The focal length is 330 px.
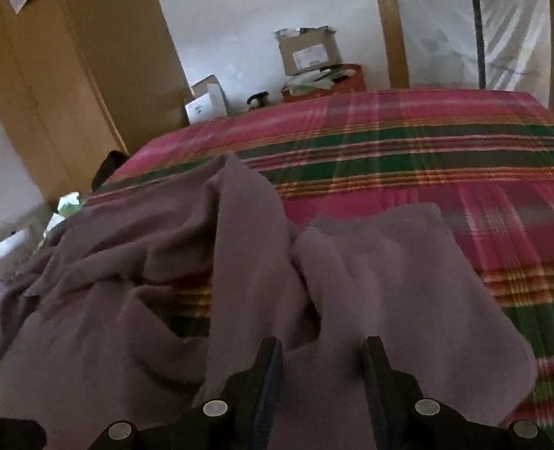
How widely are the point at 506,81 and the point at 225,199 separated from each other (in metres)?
1.706

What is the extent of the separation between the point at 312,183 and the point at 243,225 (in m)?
0.134

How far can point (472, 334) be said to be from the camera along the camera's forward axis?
0.128 metres

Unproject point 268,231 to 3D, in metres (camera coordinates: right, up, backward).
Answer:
(-0.005, -0.004, -0.199)

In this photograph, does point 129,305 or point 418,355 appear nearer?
point 418,355

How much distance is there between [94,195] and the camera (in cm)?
54.1

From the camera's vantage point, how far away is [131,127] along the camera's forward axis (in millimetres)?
1172

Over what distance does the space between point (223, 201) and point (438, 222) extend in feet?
0.480

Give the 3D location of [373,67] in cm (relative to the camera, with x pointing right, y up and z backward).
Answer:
(37.6, 67.0, -121.0)

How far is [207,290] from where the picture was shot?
239 mm

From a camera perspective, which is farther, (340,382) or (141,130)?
(141,130)

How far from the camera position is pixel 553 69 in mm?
1019

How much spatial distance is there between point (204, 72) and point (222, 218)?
147.9 centimetres

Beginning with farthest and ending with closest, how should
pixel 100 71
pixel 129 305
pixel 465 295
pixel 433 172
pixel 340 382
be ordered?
pixel 100 71
pixel 433 172
pixel 129 305
pixel 465 295
pixel 340 382

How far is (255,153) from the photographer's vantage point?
42.1cm

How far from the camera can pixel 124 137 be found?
3.730 feet

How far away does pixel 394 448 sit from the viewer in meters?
0.060
